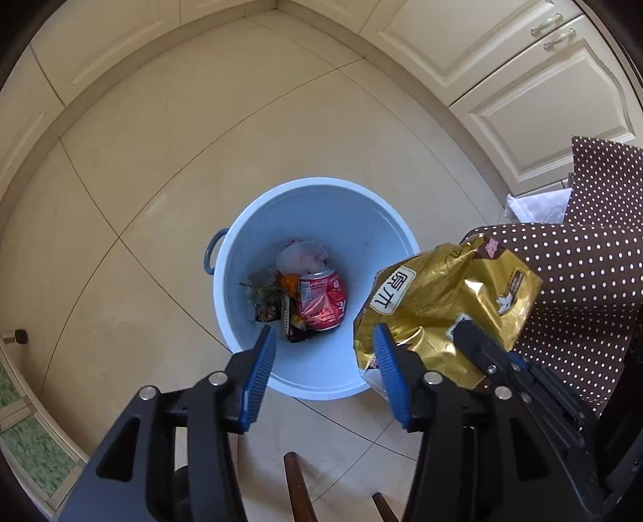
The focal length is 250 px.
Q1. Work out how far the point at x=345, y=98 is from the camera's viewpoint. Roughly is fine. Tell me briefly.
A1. The point at x=345, y=98 sits about 586 mm away.

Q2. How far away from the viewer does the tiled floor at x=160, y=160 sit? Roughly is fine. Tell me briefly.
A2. Somewhere near 426 mm.

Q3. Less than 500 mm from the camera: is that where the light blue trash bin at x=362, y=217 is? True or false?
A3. True

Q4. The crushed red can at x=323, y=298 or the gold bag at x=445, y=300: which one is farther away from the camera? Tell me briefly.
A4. That's the crushed red can.

